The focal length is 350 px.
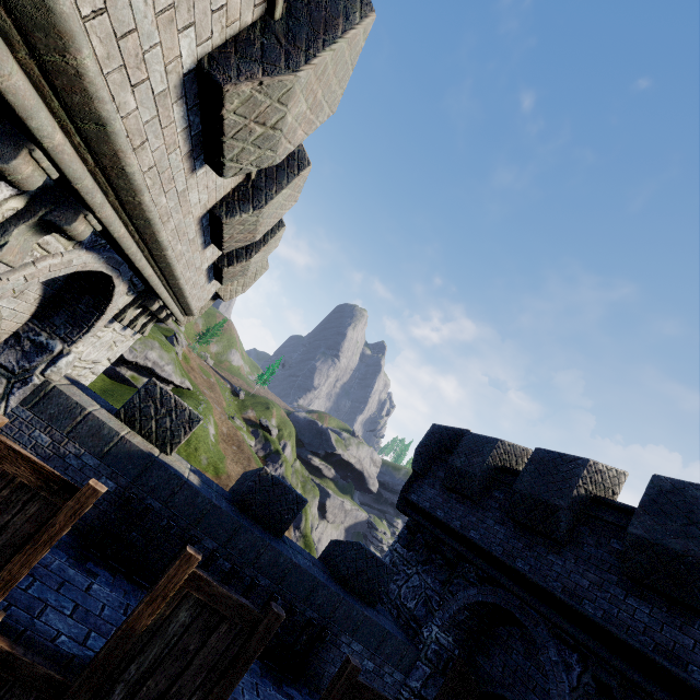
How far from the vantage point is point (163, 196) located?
3.84m

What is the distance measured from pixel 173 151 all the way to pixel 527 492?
890cm

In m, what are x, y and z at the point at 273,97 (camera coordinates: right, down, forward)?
(-0.68, -2.25, 3.12)

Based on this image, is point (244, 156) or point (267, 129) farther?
point (244, 156)

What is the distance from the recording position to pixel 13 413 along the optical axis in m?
5.84

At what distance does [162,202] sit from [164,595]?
3.91 metres

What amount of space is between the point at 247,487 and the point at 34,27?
24.5 ft

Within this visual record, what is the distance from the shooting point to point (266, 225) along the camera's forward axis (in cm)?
631

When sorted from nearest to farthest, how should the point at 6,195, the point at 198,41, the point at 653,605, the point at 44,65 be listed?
the point at 44,65 → the point at 198,41 → the point at 6,195 → the point at 653,605

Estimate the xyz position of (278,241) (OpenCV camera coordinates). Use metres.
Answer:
(-1.77, -2.69, 8.66)

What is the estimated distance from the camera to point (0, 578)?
2.68 metres

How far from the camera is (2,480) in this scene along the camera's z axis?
9.04 feet

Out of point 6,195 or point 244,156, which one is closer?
point 6,195

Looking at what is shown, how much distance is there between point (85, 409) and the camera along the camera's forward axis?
243 inches

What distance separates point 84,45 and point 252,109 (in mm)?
1459

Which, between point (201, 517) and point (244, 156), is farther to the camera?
point (201, 517)

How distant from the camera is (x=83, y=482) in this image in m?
6.10

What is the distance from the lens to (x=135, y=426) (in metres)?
6.96

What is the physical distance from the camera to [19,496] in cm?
278

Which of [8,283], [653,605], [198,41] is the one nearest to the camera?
[198,41]

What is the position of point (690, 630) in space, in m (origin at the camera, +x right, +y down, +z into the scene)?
(4.84, 3.99, 4.98)

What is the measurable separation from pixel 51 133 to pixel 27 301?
15.1 feet

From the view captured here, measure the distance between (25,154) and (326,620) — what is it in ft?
28.7
